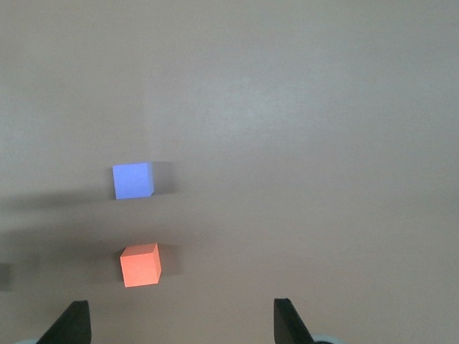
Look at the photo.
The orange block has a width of 0.069m.
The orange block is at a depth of 0.576m.
